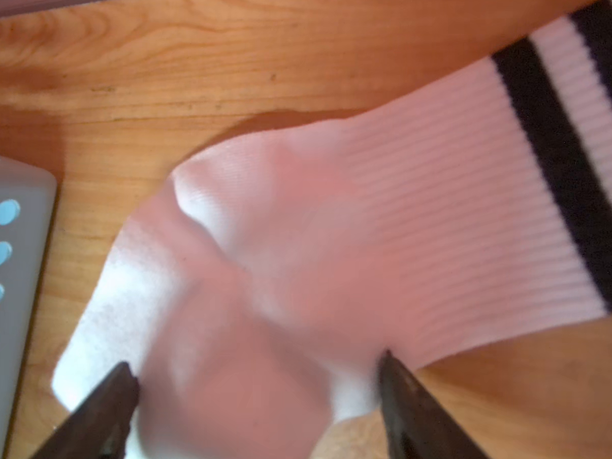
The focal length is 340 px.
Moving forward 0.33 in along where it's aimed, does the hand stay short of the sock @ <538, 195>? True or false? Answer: true
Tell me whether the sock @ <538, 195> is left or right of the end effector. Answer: right
